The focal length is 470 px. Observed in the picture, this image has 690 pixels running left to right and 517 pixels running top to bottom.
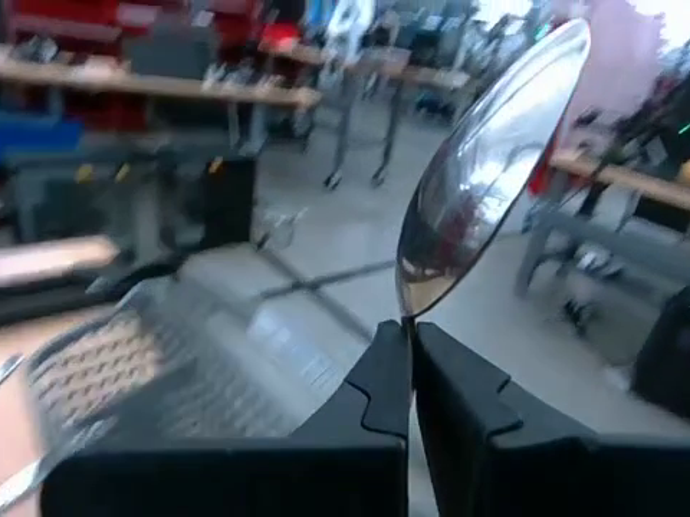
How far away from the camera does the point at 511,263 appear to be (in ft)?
9.779

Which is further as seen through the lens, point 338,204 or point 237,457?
point 338,204

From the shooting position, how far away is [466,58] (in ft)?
16.887

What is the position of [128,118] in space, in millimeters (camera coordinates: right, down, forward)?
(-1518, -985, 3309)

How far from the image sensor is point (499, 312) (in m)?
2.397

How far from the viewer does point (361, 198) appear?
11.988 feet

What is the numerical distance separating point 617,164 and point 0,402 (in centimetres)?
246.4

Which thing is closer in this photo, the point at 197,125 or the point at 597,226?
the point at 597,226

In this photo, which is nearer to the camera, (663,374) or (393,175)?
(663,374)

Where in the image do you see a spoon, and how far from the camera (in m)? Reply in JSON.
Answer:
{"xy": [490, 171], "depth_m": 0.092}

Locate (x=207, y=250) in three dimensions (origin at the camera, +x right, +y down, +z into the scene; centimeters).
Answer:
(-72.6, -4.2, 249.5)

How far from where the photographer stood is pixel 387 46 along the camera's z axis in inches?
138.81

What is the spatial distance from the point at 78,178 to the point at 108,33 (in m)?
1.506

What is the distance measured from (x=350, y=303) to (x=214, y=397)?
1923 millimetres

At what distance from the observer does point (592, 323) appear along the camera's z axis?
239.0 cm

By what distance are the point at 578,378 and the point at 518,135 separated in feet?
7.191

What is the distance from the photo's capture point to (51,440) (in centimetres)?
28.8

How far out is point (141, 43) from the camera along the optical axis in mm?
2535
